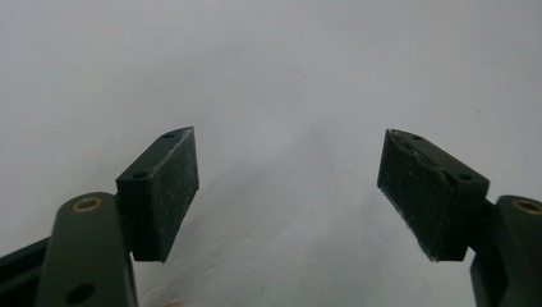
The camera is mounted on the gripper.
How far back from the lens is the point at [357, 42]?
0.176 metres.
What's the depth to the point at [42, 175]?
0.122 metres.
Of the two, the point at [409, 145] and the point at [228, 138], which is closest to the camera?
The point at [409, 145].
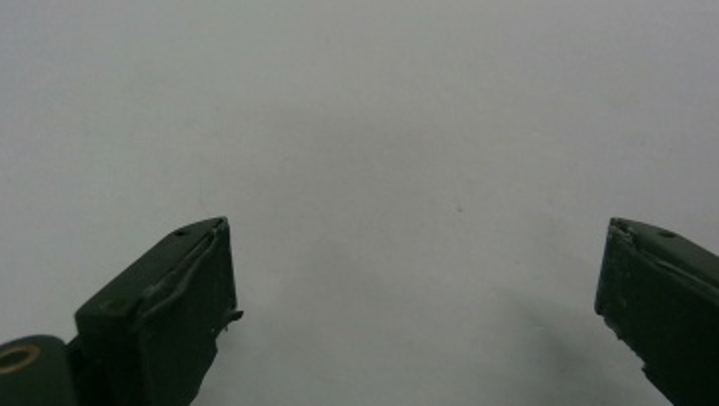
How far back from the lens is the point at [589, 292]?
0.120 metres.
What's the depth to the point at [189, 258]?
0.076 metres.
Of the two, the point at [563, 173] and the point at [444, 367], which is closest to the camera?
The point at [444, 367].
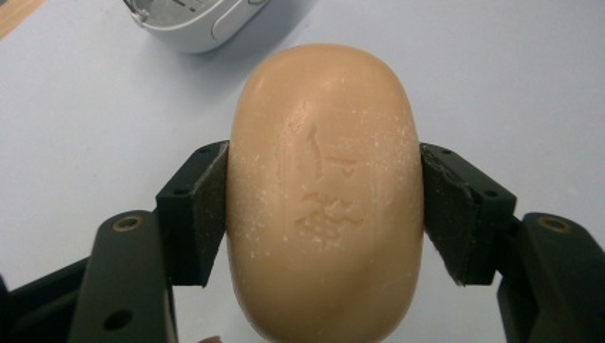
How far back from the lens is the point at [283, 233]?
0.076 metres.
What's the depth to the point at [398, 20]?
0.233 metres.
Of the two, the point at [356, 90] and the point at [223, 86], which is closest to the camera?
The point at [356, 90].
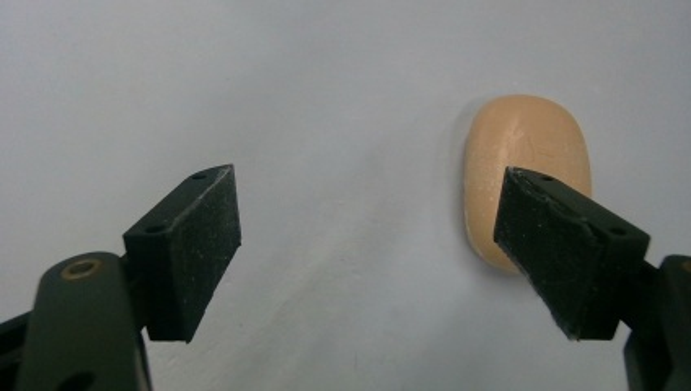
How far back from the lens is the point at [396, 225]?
0.182 metres.
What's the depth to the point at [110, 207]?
0.185 metres.
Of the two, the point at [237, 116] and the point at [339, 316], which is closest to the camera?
The point at [339, 316].
